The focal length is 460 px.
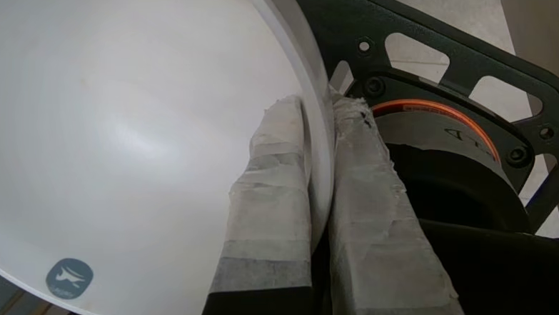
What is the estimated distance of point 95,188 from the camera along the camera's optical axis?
0.198 metres

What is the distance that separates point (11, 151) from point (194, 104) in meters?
0.076

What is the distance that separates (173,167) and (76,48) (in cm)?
6.2

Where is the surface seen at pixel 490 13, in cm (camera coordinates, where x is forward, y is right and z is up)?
(93.0, 43.6, 29.7)

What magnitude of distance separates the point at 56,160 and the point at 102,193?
0.077 feet

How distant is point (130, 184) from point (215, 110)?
0.173 feet

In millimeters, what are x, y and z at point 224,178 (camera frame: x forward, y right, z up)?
(196, -23, -9)

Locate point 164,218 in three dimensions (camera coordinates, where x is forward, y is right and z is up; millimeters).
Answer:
(201, -50, -26)

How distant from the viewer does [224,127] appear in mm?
187

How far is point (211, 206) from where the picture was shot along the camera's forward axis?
199 millimetres

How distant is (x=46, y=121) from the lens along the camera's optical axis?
18.6 centimetres

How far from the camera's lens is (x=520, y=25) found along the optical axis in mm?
683

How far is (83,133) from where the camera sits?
0.632ft

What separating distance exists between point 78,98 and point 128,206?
1.96 inches

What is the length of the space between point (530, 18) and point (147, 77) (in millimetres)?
639

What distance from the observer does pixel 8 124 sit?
0.180m

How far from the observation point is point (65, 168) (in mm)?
194

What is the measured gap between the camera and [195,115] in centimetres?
18.9
